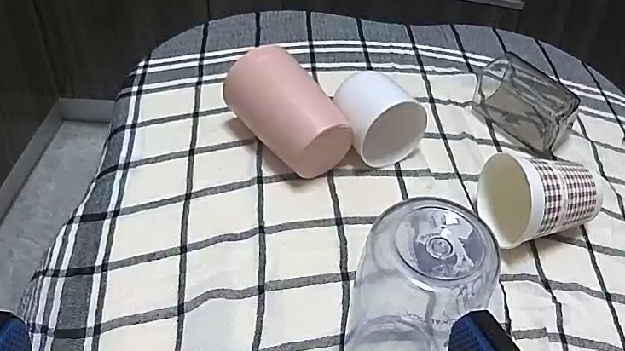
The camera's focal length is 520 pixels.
Asked which side of the white cup at 384,119 the pink cup at 280,104 is on, which answer would be a lie, left or right?
A) right
B) left
=> A
Suppose the robot spins its wrist half a turn around the camera's viewing axis. Would the white cup at 384,119 then appear right or left of the pink cup at 280,104?
A) left
B) right
=> A
